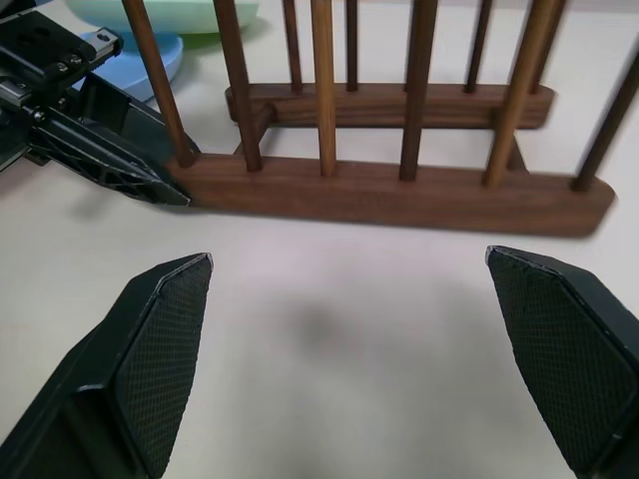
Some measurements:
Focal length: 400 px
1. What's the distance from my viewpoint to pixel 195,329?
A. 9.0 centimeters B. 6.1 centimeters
A.
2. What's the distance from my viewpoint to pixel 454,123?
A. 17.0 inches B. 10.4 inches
B.
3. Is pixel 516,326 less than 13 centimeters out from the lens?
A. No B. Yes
B.
